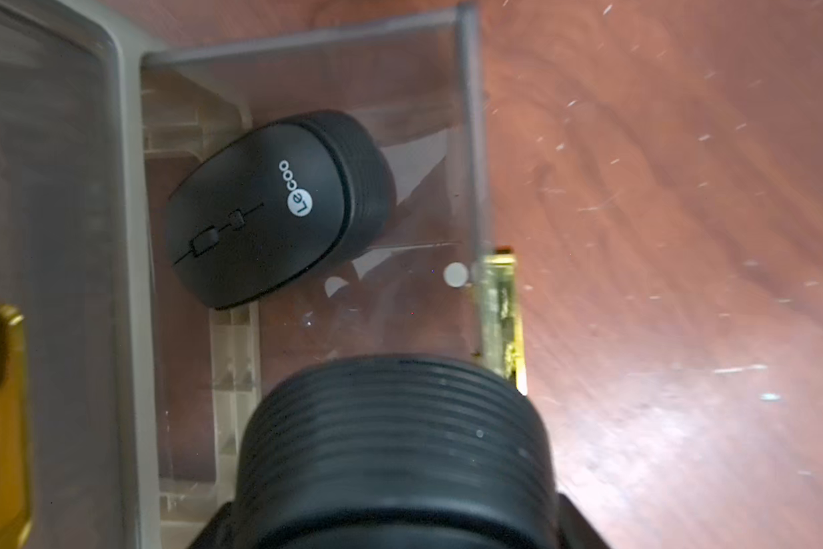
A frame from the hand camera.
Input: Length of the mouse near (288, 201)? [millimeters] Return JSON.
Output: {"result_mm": 101}
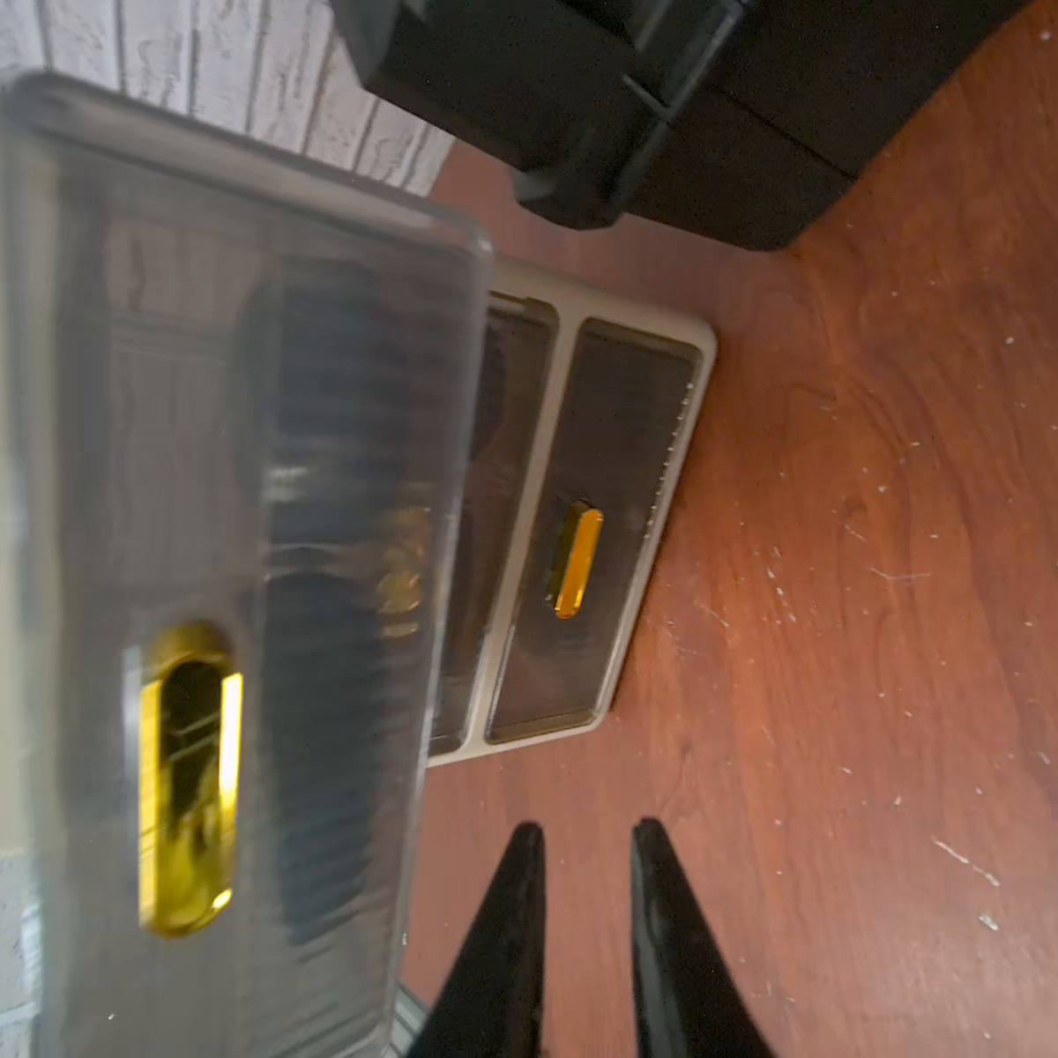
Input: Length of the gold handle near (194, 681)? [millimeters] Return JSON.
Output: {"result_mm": 52}
